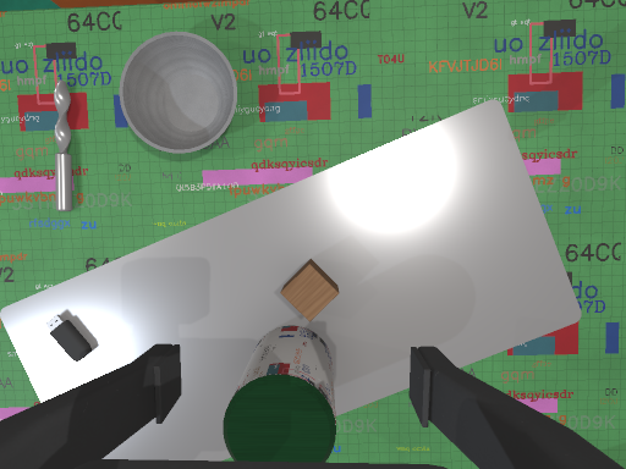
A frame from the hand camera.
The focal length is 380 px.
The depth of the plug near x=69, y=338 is 0.346 meters.
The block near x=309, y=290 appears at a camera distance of 0.312 meters.
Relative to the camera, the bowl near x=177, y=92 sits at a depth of 0.334 meters.
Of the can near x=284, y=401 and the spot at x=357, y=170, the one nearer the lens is the can near x=284, y=401.
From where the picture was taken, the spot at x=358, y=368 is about 0.351 meters away.
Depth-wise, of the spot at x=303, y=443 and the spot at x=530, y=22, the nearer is the spot at x=303, y=443.
